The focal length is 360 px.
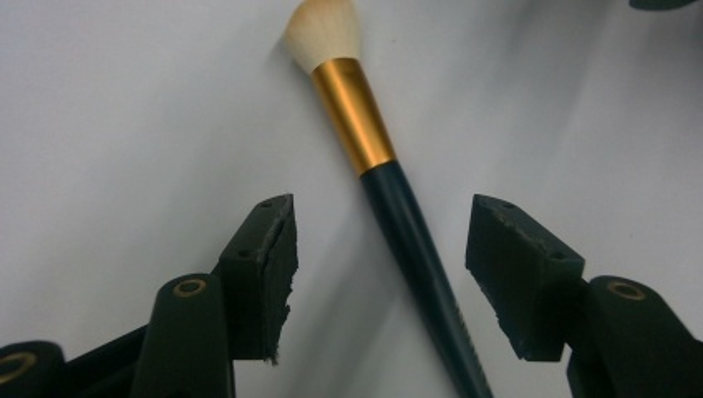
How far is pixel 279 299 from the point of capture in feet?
0.27

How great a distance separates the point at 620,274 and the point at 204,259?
17.2cm

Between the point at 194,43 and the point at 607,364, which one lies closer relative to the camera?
the point at 607,364

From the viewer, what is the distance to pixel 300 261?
5.61 inches

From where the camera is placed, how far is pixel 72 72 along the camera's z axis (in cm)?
15.5

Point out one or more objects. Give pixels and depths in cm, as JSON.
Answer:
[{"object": "handle", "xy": [407, 241], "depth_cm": 13.3}]

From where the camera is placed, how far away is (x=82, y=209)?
14.1cm

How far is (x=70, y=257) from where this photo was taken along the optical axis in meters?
0.14

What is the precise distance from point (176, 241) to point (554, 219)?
15.8 centimetres

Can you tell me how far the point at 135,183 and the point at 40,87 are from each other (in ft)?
0.20

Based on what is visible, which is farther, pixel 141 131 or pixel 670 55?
pixel 670 55

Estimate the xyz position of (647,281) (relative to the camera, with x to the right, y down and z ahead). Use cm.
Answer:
(12.6, 3.5, 15.2)

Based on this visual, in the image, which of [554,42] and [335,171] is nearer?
[335,171]

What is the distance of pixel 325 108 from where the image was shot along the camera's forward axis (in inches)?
5.89

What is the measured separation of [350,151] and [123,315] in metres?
0.10

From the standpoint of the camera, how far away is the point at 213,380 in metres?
0.05

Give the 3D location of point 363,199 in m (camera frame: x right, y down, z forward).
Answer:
(0.005, 0.000, 0.151)

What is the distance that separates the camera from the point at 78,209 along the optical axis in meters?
0.14
